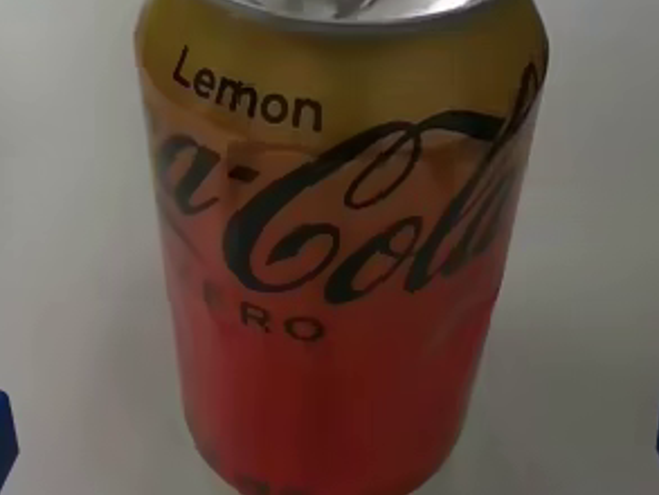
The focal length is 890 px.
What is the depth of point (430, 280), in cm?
14.2
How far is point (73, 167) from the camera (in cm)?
27.4
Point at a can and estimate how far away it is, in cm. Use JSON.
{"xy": [340, 115], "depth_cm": 11.8}
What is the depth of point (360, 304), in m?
0.141
